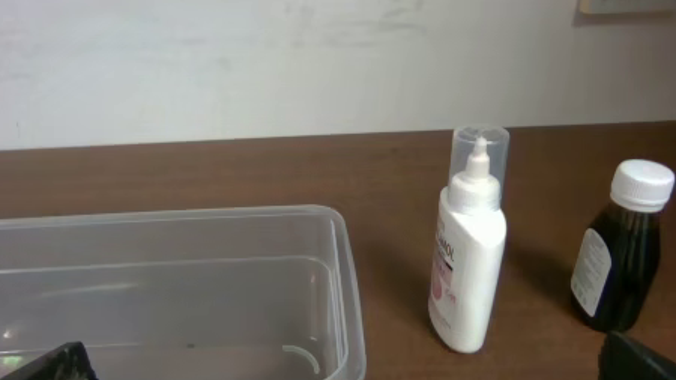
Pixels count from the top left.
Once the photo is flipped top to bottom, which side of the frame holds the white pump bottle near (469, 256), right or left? right
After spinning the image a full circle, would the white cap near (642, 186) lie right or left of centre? right
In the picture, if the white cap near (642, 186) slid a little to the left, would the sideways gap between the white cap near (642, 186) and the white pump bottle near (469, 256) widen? no
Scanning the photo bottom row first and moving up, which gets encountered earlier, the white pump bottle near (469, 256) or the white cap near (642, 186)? the white pump bottle
